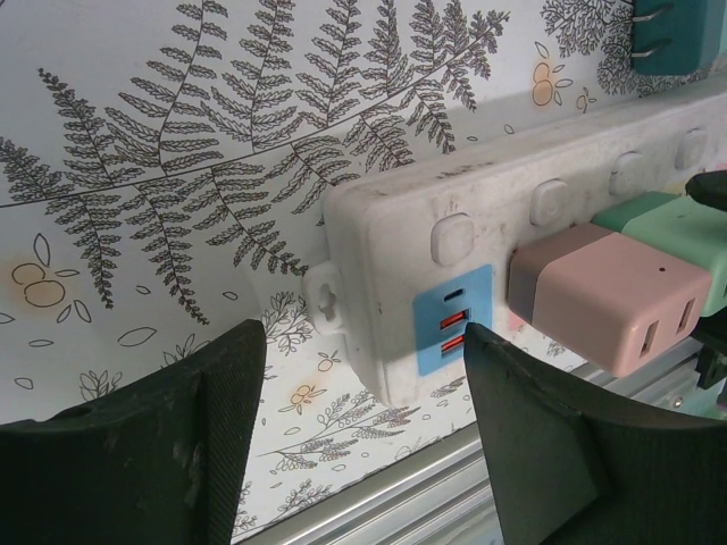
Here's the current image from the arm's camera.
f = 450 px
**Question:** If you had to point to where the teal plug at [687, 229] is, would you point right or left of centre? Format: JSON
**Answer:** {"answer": "right"}

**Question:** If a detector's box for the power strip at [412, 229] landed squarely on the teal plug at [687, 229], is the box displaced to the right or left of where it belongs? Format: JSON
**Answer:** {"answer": "right"}

